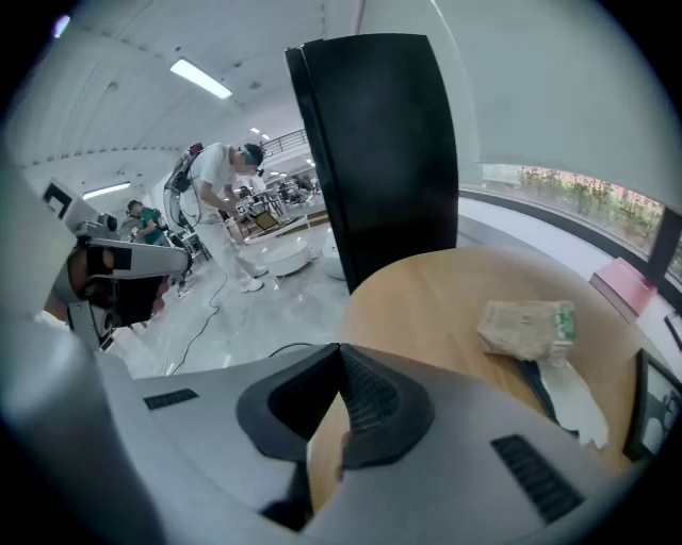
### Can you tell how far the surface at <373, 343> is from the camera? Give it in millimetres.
approximately 204 millimetres

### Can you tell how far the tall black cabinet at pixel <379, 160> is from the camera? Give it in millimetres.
approximately 354 millimetres

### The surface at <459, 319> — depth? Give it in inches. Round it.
approximately 8 inches

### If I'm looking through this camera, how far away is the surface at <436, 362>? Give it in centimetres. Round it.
approximately 16 centimetres

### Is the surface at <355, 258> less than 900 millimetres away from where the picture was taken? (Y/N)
Y

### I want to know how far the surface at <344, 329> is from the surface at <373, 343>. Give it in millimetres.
approximately 51 millimetres

